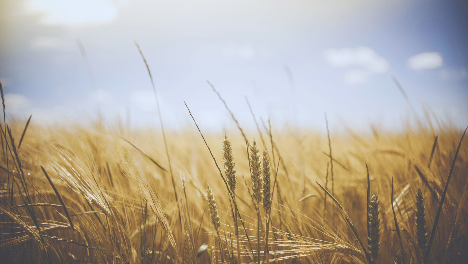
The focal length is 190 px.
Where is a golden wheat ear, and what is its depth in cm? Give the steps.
Position in the image: (267, 182)
Edge pixels: (266, 148), (267, 214)
Apparent size = √((267 - 266)² + (214 - 148)²) = 66 px
Physical size ≈ 8.8 cm
Distance from the camera = focal length · physical size / apparent size = 190 · 8.8 / 66 = 25.3 cm
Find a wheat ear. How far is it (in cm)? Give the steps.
Position in the image: (374, 227)
Edge pixels: (374, 194), (374, 260)
Apparent size = 260 - 194 = 66 px
Physical size ≈ 8.9 cm
Distance from the camera = focal length · physical size / apparent size = 190 · 8.9 / 66 = 25.6 cm
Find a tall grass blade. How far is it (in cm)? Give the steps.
Position in the image: (59, 198)
Edge pixels: (41, 166), (74, 229)
Apparent size = √((74 - 41)² + (229 - 166)²) = 71 px
Physical size ≈ 10.0 cm
Distance from the camera = focal length · physical size / apparent size = 190 · 10.0 / 71 = 26.8 cm
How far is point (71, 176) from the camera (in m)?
0.343
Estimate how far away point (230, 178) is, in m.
0.248
